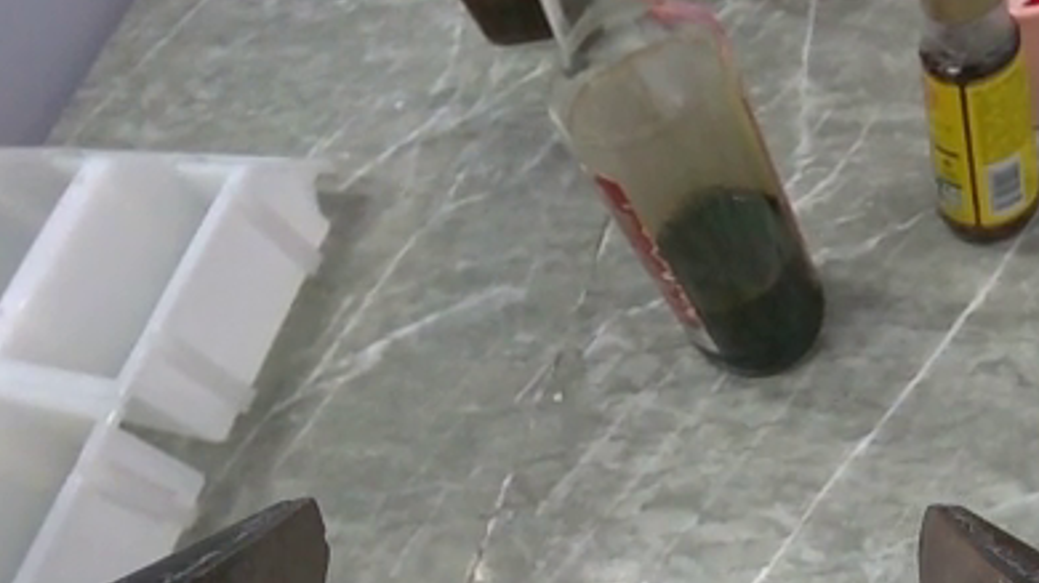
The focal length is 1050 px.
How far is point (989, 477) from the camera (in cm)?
41.9
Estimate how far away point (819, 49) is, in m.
0.55
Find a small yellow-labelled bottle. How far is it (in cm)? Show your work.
Position in the image: (971, 41)
Edge pixels: (926, 81), (1023, 70)
Span in pixels = sqrt((1023 - 926)**2 + (81 - 70)**2) = 98 px
Real span ~ 3.6 cm
Depth = focal length * real span / span in pixels = 1050 * 3.6 / 98 = 38.6 cm
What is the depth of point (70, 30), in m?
0.84
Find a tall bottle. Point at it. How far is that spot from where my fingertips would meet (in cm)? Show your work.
Where the fingertips would meet: pixel (614, 533), depth ~ 14.9 cm
Tall bottle: pixel (651, 113), depth ~ 33.6 cm
Forward = object depth - fingertip depth = 33.6 - 14.9 = 18.7 cm
Right of the fingertips ~ 0.5 cm
Down from the fingertips ~ -11.2 cm
Total distance = sqrt(forward**2 + right**2 + down**2) = sqrt(18.7**2 + 0.5**2 + (-11.2)**2) = 21.8 cm
